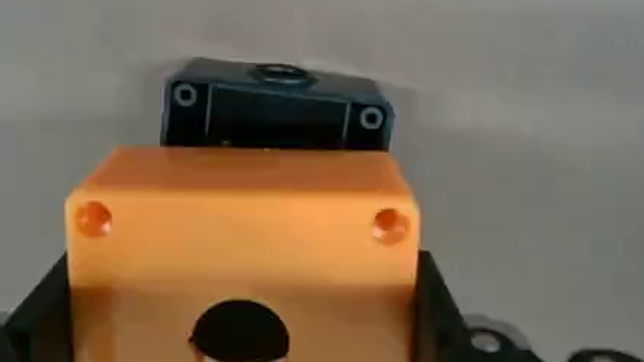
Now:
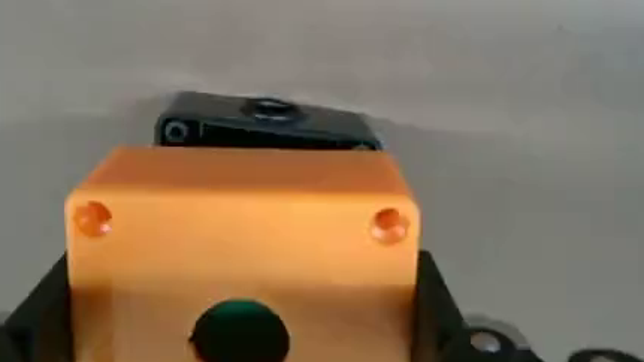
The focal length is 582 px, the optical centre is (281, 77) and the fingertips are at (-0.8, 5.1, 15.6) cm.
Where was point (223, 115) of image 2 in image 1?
[232, 79]
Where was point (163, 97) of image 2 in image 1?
[173, 63]
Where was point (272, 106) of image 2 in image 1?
[282, 71]
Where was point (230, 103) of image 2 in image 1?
[240, 69]
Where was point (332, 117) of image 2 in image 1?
[343, 82]
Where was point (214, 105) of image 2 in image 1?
[223, 70]
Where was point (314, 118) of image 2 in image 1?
[324, 83]
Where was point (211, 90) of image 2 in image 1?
[220, 56]
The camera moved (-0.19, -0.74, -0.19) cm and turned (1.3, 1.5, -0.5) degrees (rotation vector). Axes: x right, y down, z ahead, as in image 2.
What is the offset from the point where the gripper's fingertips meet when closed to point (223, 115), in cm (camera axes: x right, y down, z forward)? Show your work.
Same point in image 1: (232, 79)
Lens distortion: small
Corrected for the turn = (232, 79) rotated by (-1.3, -1.5, 0.5) degrees = (217, 92)
Parallax in y = 92 - 115 = -23 px
Pixels from centre = 92 - 77 = 15 px
Depth = (focal length * move down - pixels from centre * move ahead) / parallax = (582 * (-0.74) - 15 * (-0.19)) / (-23) = (-430.68 - (-2.85)) / (-23) = -427.83 / (-23) = 18.6 cm
Right of the camera = (x - centre x) * depth / focal length = (223 - 281) * 18.6 / 582 = -1.9 cm
Down from the camera = (y - centre y) * depth / focal length = (115 - 77) * 18.6 / 582 = 1.2 cm
From the fingertips = (right, down, depth) - fingertips = (-1.9, 1.2, 18.6) - (-0.8, 5.1, 15.6) = (-1.1, -3.9, 3.0) cm
Between the fingers? no
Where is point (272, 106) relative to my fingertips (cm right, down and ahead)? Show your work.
Same point in image 1: (282, 71)
Lens distortion: small
Corrected for the turn = (282, 71) rotated by (-1.3, -1.5, 0.5) degrees = (267, 84)
Parallax in y = 84 - 106 = -22 px
Pixels from centre = 84 - 77 = 7 px
Depth = (focal length * move down - pixels from centre * move ahead) / parallax = (582 * (-0.74) - 7 * (-0.19)) / (-22) = (-430.68 - (-1.33)) / (-22) = -429.35 / (-22) = 19.5 cm
Right of the camera = (x - centre x) * depth / focal length = (272 - 281) * 19.5 / 582 = -0.3 cm
Down from the camera = (y - centre y) * depth / focal length = (106 - 77) * 19.5 / 582 = 1.0 cm
From the fingertips = (right, down, depth) - fingertips = (-0.3, 1.0, 19.5) - (-0.8, 5.1, 15.6) = (0.5, -4.1, 3.9) cm
Between the fingers? no
